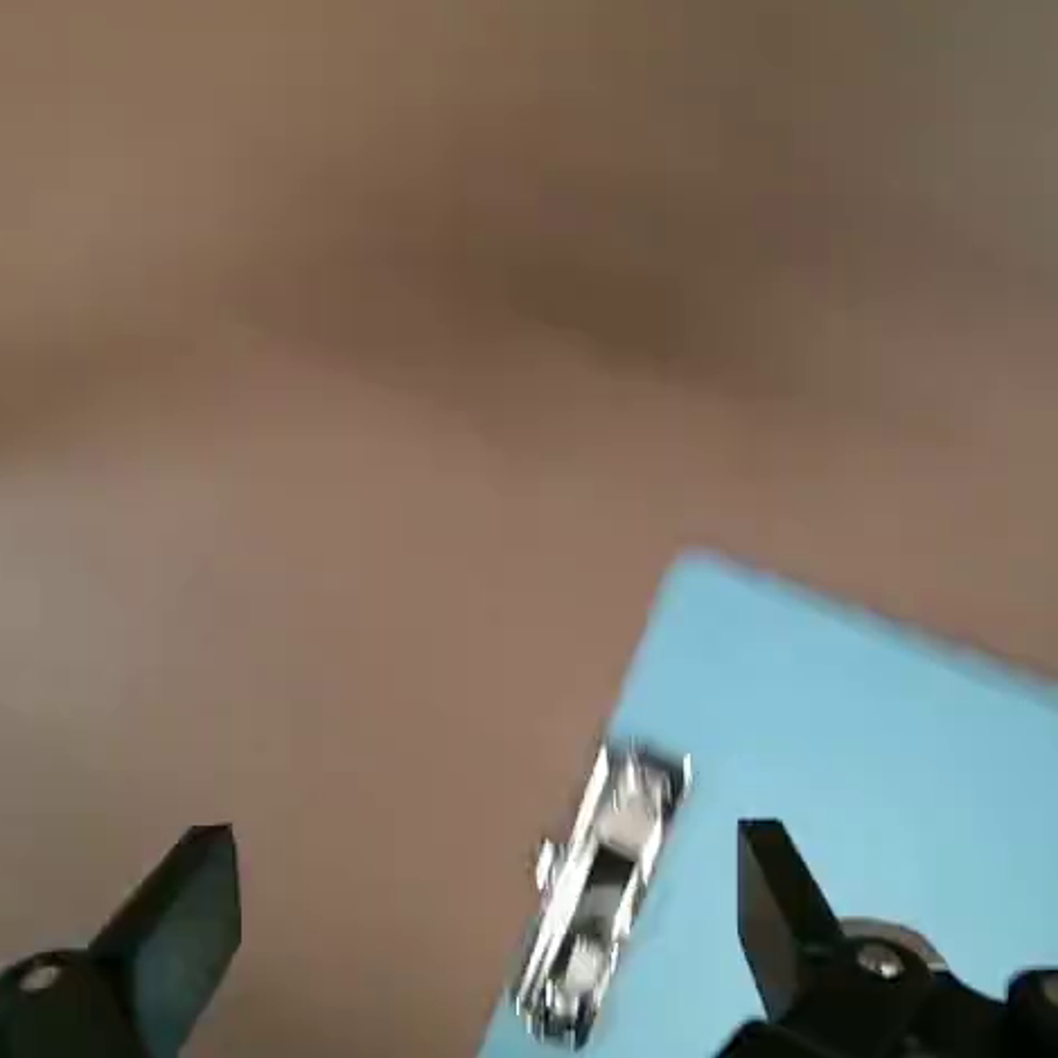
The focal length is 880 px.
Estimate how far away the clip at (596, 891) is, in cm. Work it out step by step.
Actual size: about 3.5 cm
Edges: (537, 868), (640, 909)
Size in pixels = sqrt((640 - 537)^2 + (909 - 868)^2) = 111 px
Depth = focal length * actual size / size in pixels = 880 * 3.5 / 111 = 27.7 cm
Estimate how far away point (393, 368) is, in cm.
30.2
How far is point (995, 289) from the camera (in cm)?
25.7
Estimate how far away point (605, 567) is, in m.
0.28
